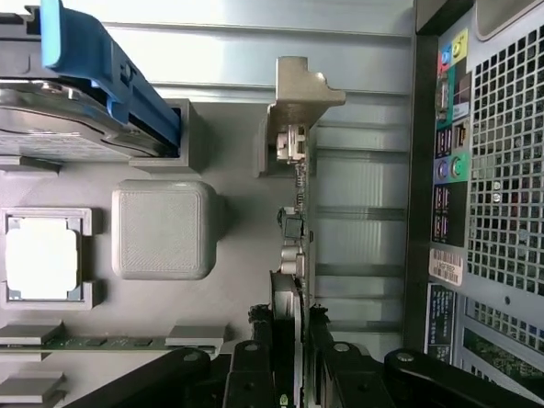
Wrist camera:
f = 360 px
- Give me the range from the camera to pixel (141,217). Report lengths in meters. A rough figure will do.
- I'd estimate 0.10 meters.
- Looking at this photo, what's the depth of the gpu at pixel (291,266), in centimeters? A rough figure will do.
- Roughly 15 centimeters.
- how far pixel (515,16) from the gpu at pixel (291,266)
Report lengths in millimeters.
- Somewhere around 150 millimeters.
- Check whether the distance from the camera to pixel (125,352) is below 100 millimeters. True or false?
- False
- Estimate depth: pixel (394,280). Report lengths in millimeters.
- Roughly 248 millimeters from the viewpoint.
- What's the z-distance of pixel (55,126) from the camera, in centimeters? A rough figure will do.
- 12 centimeters or so.
